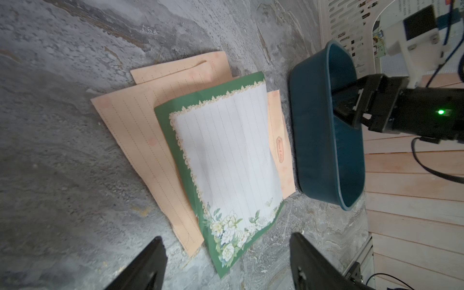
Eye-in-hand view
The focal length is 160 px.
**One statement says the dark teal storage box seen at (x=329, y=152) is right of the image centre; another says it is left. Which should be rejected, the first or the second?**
the second

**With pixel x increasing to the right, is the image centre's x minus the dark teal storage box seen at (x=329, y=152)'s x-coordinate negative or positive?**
negative

